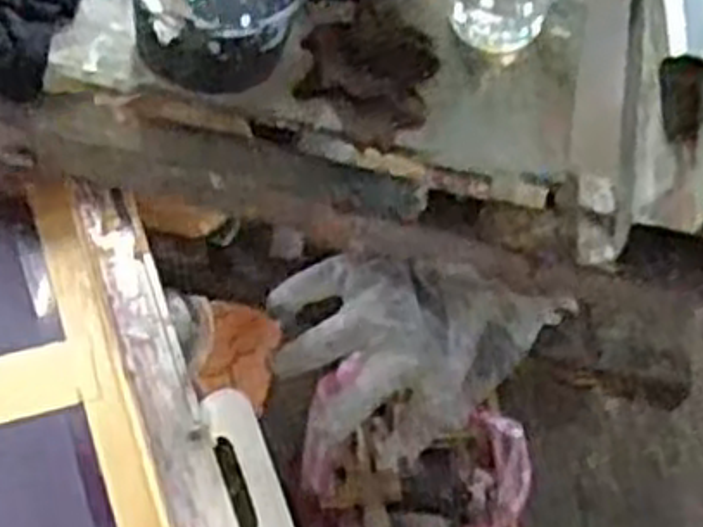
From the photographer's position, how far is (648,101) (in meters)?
0.801

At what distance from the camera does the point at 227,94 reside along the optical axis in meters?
0.761

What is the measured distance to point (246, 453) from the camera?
2.292 ft

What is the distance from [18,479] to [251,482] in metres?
0.152

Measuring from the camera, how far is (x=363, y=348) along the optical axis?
2.628 ft

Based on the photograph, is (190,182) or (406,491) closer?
(190,182)

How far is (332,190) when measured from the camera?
2.550 feet

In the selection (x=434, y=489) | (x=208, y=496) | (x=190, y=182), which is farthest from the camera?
(x=434, y=489)

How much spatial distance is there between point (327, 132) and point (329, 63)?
1.68 inches

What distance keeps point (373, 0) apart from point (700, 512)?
40.14 inches

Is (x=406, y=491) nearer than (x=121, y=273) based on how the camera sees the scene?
No

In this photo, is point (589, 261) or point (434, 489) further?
point (434, 489)

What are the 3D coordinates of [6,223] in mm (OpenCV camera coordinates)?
(-231, -27, 795)

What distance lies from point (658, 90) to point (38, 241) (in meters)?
0.408

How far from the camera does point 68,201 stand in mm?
794

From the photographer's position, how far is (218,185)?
2.570 ft

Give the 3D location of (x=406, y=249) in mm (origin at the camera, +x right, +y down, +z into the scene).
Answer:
(34, -9, 785)

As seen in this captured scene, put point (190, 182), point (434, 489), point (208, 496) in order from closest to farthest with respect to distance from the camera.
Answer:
1. point (208, 496)
2. point (190, 182)
3. point (434, 489)

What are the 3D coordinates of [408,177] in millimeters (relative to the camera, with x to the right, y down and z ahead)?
(34, -53, 766)

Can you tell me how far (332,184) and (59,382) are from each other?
0.216 m

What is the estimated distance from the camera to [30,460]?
2.406 ft

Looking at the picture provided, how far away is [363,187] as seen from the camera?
77.5cm

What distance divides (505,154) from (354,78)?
0.105 m
